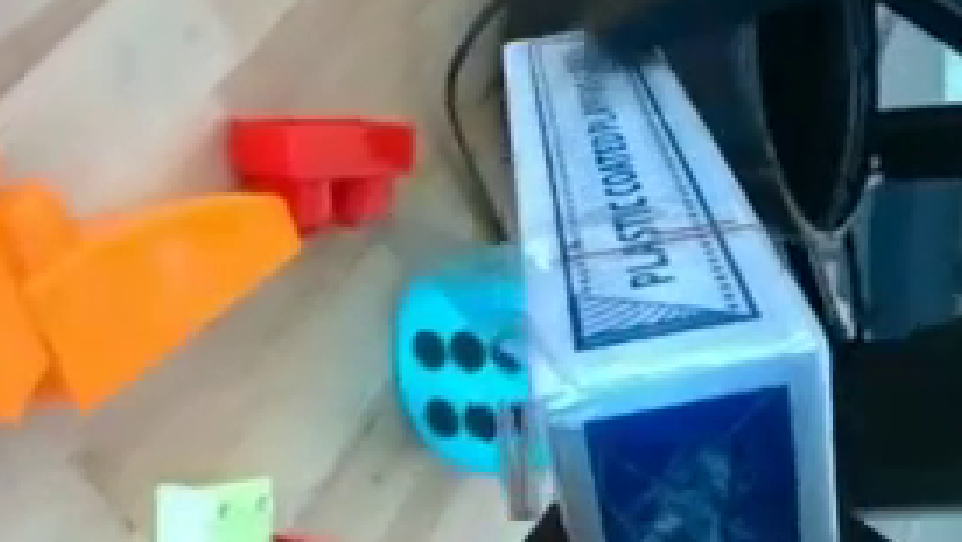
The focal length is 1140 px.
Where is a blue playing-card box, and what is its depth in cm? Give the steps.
Pixel: (669, 515)
Edges: (560, 513), (839, 487)
Span in the image = sqrt((839 - 560)^2 + (513 - 487)^2) = 280 px
Real span ≈ 1.9 cm
Distance = focal length * real span / span in the image = 1140 * 1.9 / 280 = 7.7 cm
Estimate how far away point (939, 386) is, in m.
0.177
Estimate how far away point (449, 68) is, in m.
0.489
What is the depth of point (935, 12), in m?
0.601
